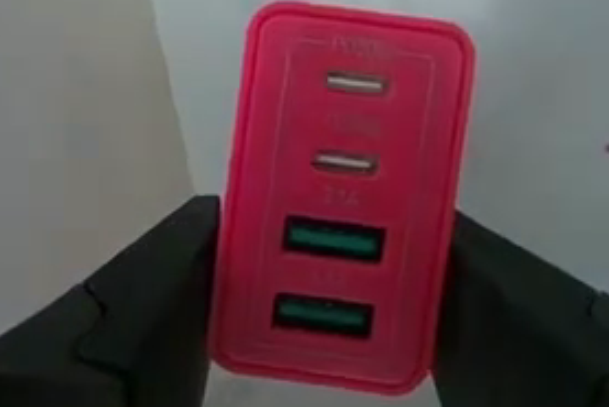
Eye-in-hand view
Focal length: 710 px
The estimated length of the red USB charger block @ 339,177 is 1.8 inches.
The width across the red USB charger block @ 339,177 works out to 1.1 inches.
